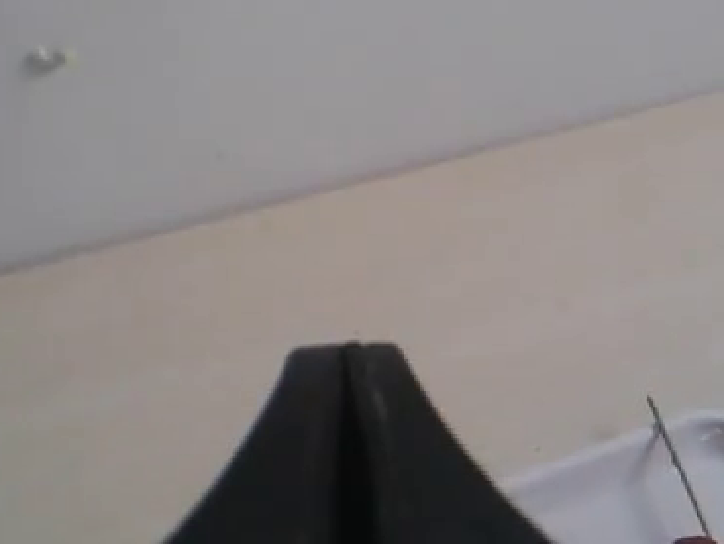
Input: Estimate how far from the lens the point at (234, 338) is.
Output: ~51.7cm.
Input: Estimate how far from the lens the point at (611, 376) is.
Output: ~48.8cm.
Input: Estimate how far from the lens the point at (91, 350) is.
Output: ~51.3cm.
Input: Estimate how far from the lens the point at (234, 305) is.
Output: ~53.9cm.
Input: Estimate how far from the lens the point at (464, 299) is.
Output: ~53.7cm.
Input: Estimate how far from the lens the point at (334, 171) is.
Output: ~62.3cm.
